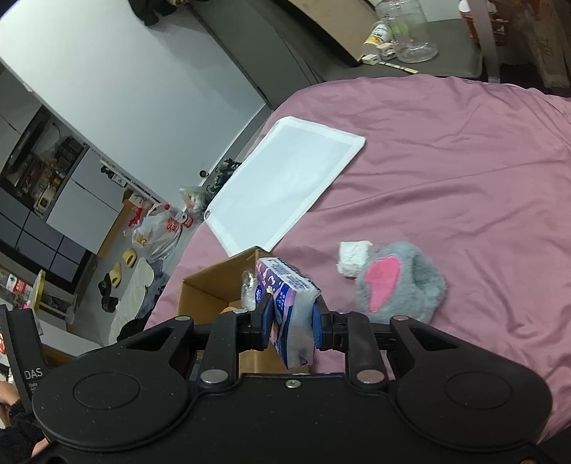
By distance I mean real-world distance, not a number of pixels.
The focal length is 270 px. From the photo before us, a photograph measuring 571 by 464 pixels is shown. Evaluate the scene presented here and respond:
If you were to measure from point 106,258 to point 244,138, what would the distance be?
5.715ft

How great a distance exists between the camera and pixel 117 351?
57 mm

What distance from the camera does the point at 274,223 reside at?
0.434 meters

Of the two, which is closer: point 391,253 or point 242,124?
point 391,253

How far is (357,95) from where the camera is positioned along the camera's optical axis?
0.486m

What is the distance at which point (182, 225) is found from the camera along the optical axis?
149.2cm

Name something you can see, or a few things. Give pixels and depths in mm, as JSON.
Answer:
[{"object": "purple tissue pack", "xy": [289, 303], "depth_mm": 120}, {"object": "white wad", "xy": [352, 255], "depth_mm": 298}, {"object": "box", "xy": [211, 286], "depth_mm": 368}, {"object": "pink bedsheet", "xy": [464, 161], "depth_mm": 300}, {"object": "pink heart", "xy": [393, 281], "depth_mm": 214}]

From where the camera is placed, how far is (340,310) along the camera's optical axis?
0.304 meters

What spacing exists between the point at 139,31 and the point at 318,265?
1.504 m

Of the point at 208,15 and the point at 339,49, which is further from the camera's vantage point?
the point at 208,15

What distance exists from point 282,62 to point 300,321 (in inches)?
57.98

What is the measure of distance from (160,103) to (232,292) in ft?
4.185

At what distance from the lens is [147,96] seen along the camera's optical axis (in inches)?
43.47

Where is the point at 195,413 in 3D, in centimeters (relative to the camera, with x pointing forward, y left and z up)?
(4.3, 2.0, -3.7)

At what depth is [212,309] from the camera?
387mm

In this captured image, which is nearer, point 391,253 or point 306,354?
point 306,354

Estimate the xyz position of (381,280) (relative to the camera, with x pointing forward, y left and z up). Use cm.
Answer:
(22.6, -7.9, -4.0)

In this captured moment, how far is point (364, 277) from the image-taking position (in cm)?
24.6
